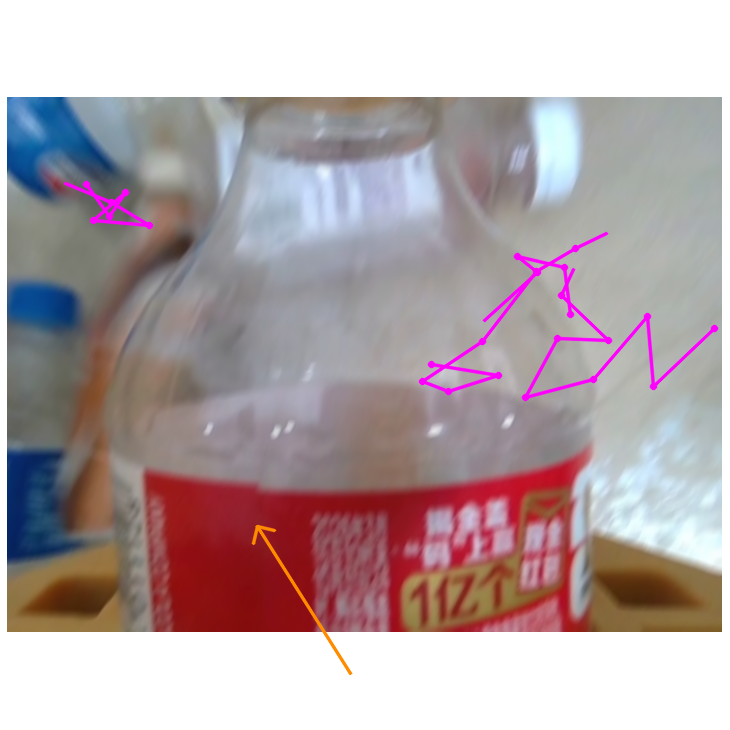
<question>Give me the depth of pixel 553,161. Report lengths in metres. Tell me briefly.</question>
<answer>Depth: 0.189 m.</answer>
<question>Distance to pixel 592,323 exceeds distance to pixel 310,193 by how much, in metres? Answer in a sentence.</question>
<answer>Depth difference is 0.147 m.</answer>
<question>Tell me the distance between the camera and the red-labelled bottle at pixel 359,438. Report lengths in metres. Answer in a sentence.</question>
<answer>That's 0.053 m.</answer>
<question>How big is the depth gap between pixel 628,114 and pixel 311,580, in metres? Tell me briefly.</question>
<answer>0.179 m farther.</answer>
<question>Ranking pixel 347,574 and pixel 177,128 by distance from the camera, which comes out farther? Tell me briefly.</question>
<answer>Pixel 177,128, by depth.</answer>
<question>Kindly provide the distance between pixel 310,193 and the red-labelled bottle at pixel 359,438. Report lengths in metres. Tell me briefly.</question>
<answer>Roughly 0.037 m in a straight line.</answer>
